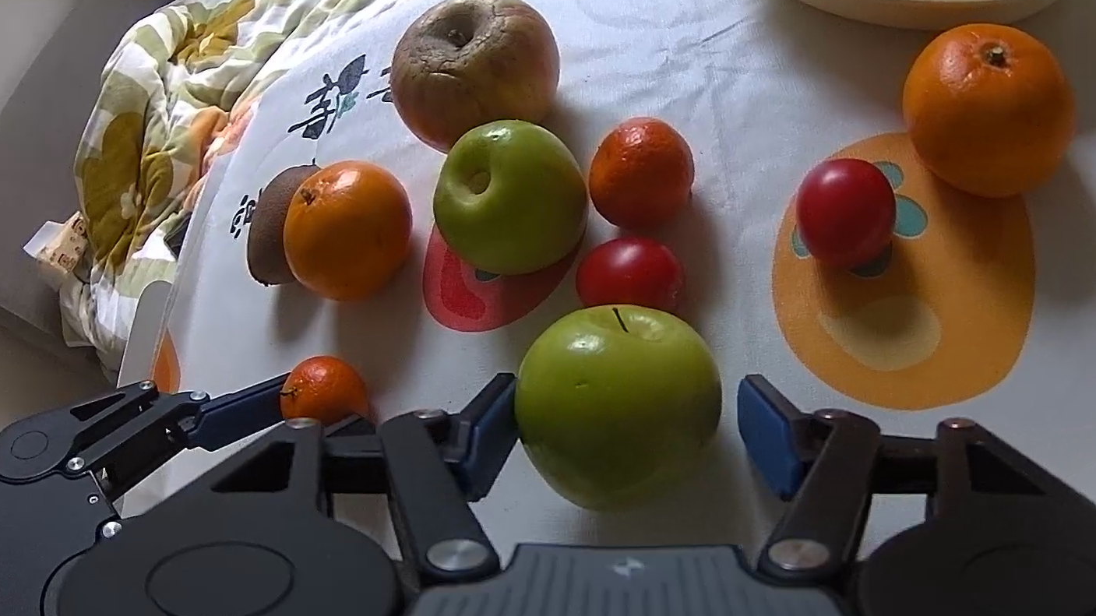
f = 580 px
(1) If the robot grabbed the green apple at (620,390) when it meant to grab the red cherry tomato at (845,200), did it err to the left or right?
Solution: left
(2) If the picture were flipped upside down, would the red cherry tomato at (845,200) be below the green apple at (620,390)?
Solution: yes
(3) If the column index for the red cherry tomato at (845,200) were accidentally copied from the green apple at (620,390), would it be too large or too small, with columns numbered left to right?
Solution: too small
